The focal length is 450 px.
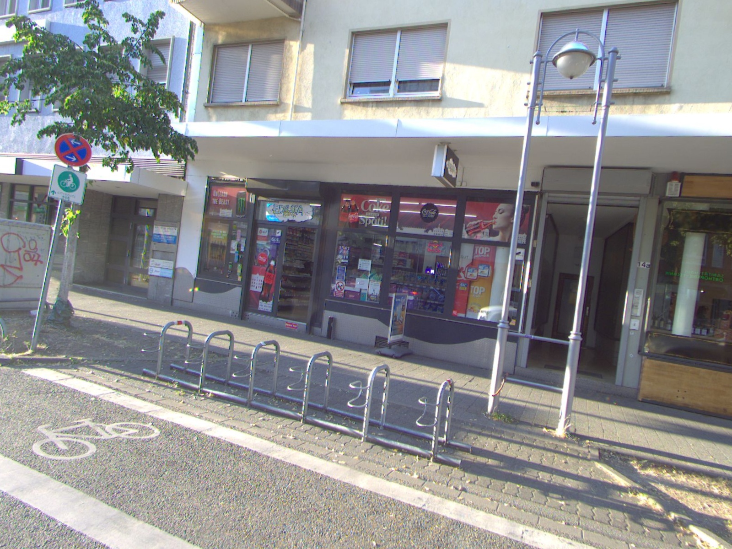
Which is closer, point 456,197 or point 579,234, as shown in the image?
point 456,197

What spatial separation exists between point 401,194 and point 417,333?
8.97 ft

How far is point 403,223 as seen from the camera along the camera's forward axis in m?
9.16

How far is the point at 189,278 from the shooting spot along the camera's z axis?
11.7 metres

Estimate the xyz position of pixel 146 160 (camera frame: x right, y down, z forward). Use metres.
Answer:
(-5.88, -2.94, 12.52)

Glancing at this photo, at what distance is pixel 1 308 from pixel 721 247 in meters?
18.1

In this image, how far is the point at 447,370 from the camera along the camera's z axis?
7950 millimetres

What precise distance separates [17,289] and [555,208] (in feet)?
34.9

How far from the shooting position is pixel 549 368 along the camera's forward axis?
27.1ft

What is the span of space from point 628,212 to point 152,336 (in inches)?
357

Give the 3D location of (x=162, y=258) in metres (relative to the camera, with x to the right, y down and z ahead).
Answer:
(-5.28, -0.40, 12.05)

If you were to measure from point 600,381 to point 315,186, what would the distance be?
21.7 ft

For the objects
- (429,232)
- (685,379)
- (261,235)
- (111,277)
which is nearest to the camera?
(685,379)

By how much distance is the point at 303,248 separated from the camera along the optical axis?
1605cm

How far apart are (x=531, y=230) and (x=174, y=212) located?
8.86 metres

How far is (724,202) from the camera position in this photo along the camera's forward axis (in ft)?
22.1

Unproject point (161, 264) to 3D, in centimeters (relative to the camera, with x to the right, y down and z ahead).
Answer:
(-529, -24, 1203)

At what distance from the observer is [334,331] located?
973cm

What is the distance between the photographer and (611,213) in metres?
8.84

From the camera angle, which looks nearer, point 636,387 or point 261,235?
point 636,387

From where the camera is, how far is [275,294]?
10.5 metres

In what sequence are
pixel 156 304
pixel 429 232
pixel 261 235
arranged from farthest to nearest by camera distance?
pixel 156 304
pixel 261 235
pixel 429 232

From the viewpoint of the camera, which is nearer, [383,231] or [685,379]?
[685,379]
